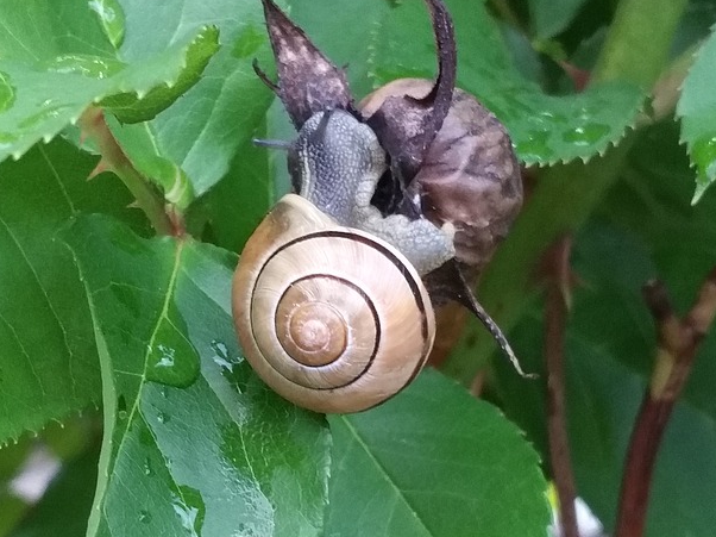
- Let me know the depth of the green leaf near [173, 507].
A) 179 millimeters B) 353 millimeters C) 697 millimeters
- A
- How far is the snail shell near [328, 311] from where the picture was taken?
A) 356 millimeters B) 184 millimeters C) 1341 millimeters D) 691 millimeters
- B
- how far away is the reddish brown stem near [642, 463] from the camera in this shot
A) 135 millimeters B) 249 millimeters
- B
- how far away is the point at [344, 256] from the camera in this shot
A) 134 millimeters B) 196 millimeters C) 92 millimeters
- B
